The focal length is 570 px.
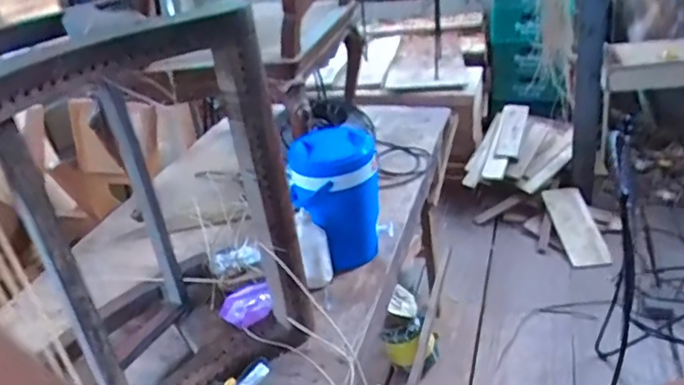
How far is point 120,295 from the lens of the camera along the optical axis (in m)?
1.19

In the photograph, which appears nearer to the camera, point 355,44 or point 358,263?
point 358,263

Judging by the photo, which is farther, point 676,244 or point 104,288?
point 676,244

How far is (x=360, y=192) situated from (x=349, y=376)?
33.7cm

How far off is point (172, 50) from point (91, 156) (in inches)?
58.48

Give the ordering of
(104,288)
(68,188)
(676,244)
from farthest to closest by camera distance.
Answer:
(676,244)
(68,188)
(104,288)

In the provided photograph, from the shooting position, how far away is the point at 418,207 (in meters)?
1.74

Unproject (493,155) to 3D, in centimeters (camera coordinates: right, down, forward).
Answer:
(60.8, -14.8, 228.9)

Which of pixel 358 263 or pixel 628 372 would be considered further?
pixel 628 372

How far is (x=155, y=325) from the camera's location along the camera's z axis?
3.383 ft

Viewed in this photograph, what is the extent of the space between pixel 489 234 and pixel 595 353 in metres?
0.59

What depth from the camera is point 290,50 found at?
46.50 inches

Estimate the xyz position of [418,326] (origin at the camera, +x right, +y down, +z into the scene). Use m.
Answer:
(0.220, 0.388, 1.647)

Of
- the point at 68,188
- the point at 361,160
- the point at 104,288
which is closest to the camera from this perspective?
the point at 361,160

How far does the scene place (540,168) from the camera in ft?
7.55

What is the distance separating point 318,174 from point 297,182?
0.05 metres

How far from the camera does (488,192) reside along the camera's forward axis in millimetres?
2305

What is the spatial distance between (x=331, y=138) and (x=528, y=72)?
6.084 feet

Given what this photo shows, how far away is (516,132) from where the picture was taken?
88.88 inches

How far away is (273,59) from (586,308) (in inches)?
50.43

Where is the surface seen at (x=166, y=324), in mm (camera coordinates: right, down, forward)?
(-306, 231, 996)

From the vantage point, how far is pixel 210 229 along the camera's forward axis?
134.2cm

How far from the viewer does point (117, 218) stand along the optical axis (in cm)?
145.3
